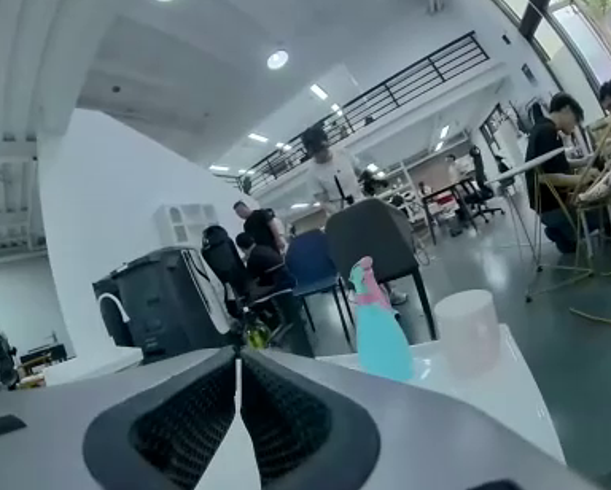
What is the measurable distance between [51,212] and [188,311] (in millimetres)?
1354

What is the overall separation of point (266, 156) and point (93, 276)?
687.1cm

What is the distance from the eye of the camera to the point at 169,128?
5957mm

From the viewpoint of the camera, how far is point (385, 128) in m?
5.21

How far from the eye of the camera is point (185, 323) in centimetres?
141.7

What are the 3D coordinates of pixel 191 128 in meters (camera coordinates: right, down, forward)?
(-3.421, -3.728, 6.458)

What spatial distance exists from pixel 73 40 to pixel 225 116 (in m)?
6.37

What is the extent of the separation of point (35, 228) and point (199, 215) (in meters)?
2.60

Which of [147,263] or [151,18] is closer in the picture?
[147,263]

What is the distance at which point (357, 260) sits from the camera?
4.045ft

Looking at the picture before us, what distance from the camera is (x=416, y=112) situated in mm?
4850

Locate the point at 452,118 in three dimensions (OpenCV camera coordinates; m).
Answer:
(3.652, -2.898, 5.204)

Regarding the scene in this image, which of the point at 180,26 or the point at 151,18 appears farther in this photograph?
the point at 180,26

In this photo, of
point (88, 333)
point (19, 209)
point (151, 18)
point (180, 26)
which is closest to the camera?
point (88, 333)

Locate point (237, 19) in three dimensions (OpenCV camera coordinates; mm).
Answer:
(-1135, -4815, 3810)

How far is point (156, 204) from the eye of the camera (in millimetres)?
2819

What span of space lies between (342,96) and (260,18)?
295.5 cm

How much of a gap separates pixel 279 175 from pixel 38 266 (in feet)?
20.61

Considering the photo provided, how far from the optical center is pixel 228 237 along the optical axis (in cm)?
178.6

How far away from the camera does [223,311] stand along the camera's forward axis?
6.098 ft

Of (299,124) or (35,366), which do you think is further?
(299,124)

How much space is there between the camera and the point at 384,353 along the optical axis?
35.7 cm

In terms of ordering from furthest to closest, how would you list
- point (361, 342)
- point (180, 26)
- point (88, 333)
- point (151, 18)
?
point (180, 26) → point (151, 18) → point (88, 333) → point (361, 342)
